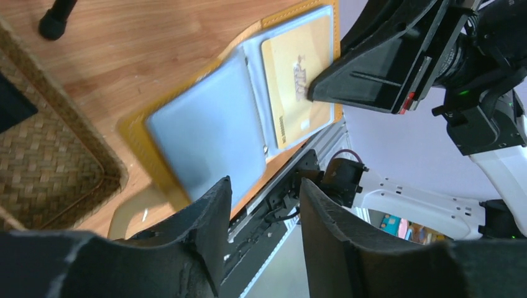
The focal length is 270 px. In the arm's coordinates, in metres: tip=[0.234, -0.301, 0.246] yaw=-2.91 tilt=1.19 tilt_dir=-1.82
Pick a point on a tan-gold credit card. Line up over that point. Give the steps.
Tan-gold credit card: pixel (297, 52)
Spot straight below the gripper: (132, 176)
Error right in the picture ≈ 0.022 m
Error up in the picture ≈ 0.081 m
Picture right, in the arm's axes = (cos(yaw), sin(yaw)) = (cos(-2.91), sin(-2.91)) = (-0.973, -0.230)
Picture up, in the arm's axes = (-sin(yaw), cos(yaw)) = (0.230, -0.973)
Move = error right × picture right + error up × picture up = 0.022 × (-0.973, -0.230) + 0.081 × (0.230, -0.973) = (-0.003, -0.084) m
Target = tip + move = (0.234, -0.301) + (-0.003, -0.084) = (0.231, -0.385) m
Length of the move = √((-0.003)² + (-0.084)²) = 0.084 m
Already lined up (within 0.02 m)? 0.084 ≥ 0.02, so no
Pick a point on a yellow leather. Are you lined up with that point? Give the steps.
Yellow leather: pixel (134, 133)
Spot straight below the gripper: (132, 176)
Error right in the picture ≈ -0.068 m
Error up in the picture ≈ 0.020 m
Picture right, in the arm's axes = (cos(yaw), sin(yaw)) = (cos(-2.91), sin(-2.91)) = (-0.973, -0.230)
Picture up, in the arm's axes = (-sin(yaw), cos(yaw)) = (0.230, -0.973)
Move = error right × picture right + error up × picture up = -0.068 × (-0.973, -0.230) + 0.020 × (0.230, -0.973) = (0.071, -0.004) m
Target = tip + move = (0.234, -0.301) + (0.071, -0.004) = (0.305, -0.305) m
Length of the move = √(0.071² + (-0.004)²) = 0.071 m
Lined up (within 0.02 m)? 0.071 ≥ 0.02, so no
